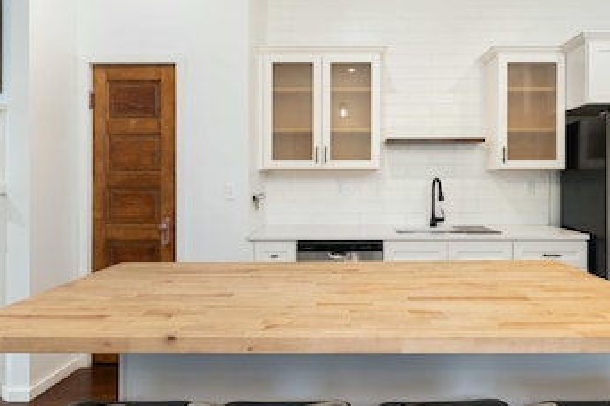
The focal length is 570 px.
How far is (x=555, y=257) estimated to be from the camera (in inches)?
149

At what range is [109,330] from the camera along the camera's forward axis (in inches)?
56.0

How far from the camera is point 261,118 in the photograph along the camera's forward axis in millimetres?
4300

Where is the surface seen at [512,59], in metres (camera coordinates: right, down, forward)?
(1.56, -1.07, 4.18)

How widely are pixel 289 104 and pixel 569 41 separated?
6.84ft

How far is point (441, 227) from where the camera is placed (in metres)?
4.42

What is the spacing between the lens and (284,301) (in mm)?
1712

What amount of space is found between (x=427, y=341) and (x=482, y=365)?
498mm

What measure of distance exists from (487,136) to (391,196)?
0.90 m

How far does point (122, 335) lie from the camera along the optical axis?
1373 millimetres

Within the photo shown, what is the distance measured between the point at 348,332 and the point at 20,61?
3.12 meters

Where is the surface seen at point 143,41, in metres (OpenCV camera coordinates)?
(-1.07, -1.09, 4.10)

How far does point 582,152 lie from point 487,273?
2225mm

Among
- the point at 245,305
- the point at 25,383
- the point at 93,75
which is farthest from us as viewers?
the point at 93,75

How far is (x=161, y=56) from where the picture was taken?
13.4ft

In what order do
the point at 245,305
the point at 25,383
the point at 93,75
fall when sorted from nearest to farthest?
the point at 245,305, the point at 25,383, the point at 93,75

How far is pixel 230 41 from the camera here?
4.04 meters

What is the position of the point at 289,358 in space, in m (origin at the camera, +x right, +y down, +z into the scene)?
(-0.04, 0.48, 1.73)

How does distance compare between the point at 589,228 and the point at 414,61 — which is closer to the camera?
the point at 589,228

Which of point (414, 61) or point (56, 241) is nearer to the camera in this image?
point (56, 241)

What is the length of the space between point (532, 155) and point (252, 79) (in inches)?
83.8

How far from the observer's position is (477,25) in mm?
4557

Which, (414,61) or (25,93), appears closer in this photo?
(25,93)
